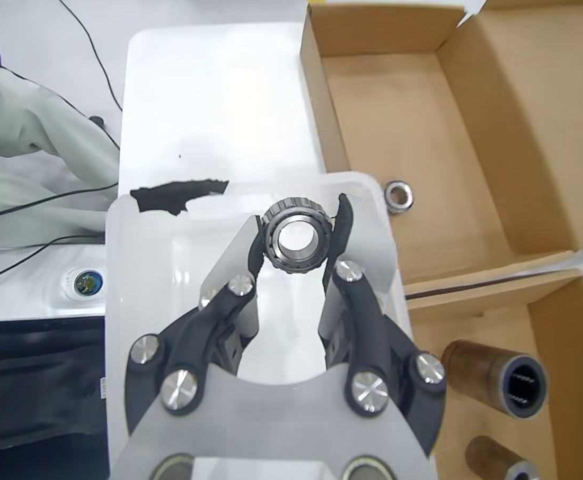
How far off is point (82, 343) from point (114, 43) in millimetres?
1145

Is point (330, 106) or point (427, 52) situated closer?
point (330, 106)

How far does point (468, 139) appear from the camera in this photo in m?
0.31

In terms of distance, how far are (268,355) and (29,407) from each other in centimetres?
55.3

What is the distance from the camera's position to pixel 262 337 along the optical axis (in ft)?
0.82

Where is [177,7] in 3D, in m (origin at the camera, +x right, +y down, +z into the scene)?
(-0.514, -1.045, 0.983)

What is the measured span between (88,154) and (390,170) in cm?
62.2

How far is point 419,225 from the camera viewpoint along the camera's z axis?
28.2 cm

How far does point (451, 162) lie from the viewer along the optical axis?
0.30m

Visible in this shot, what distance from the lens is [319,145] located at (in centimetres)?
29.1

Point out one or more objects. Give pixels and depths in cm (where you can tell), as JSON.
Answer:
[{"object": "clear bin", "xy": [357, 175]}, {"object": "tapered roller bearing", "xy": [298, 264], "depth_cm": 12.8}, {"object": "matching bearing", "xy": [399, 195], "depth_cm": 27.8}, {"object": "smaller bushing", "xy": [494, 463], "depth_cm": 21.8}, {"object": "dark sleeve", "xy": [491, 376], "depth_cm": 20.3}]

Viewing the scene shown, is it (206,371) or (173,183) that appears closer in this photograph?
(206,371)

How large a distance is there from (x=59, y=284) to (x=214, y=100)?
1.431 feet

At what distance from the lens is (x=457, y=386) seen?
24.3 cm

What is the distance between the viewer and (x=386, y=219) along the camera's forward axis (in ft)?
0.60

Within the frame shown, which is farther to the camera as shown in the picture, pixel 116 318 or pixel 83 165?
pixel 83 165

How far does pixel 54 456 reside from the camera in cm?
44.6

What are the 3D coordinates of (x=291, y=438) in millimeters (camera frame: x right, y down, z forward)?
(0, 41, 54)
